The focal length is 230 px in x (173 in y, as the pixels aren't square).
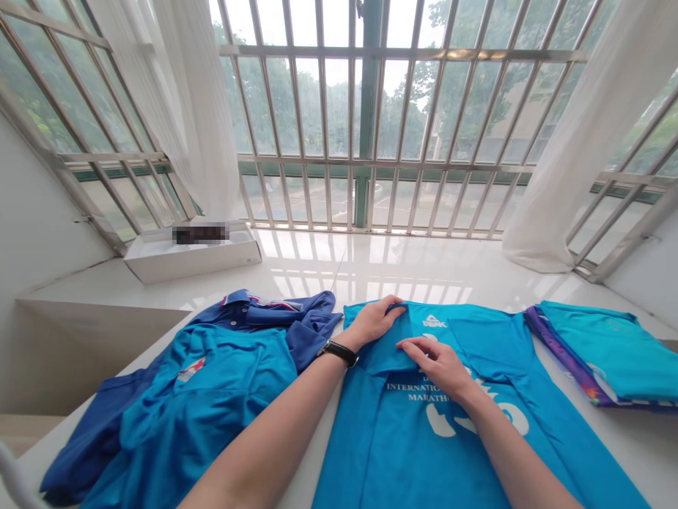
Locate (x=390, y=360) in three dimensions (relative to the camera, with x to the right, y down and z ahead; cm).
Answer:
(8.6, 23.2, 36.9)

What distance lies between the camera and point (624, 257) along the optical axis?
0.61 meters

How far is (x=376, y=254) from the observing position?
124.5 centimetres

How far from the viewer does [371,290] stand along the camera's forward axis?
1446 millimetres

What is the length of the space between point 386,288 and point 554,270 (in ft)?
2.79

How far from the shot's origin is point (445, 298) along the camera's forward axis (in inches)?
53.95

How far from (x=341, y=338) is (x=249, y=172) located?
1058 millimetres

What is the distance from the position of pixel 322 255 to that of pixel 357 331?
0.99m

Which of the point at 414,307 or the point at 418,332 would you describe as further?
the point at 414,307

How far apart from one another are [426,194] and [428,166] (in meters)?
0.15

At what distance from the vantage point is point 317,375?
12.31 inches

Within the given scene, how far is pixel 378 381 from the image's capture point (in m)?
0.35

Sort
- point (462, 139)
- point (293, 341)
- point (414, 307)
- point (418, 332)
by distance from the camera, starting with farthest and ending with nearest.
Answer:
point (462, 139) > point (414, 307) > point (418, 332) > point (293, 341)

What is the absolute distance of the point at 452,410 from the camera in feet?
1.02

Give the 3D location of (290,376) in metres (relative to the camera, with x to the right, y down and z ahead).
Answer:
(-0.071, 0.242, 0.353)

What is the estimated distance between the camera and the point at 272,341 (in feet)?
1.38

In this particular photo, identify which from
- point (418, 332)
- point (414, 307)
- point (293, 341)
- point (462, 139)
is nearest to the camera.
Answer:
point (293, 341)

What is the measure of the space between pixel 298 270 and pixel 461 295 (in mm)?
1056

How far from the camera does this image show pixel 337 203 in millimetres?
2631

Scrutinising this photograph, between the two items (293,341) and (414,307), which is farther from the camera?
(414,307)

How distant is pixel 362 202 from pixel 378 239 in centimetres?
26.2

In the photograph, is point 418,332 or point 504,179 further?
point 504,179

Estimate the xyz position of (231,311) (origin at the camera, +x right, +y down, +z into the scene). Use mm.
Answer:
(-221, 157, 507)
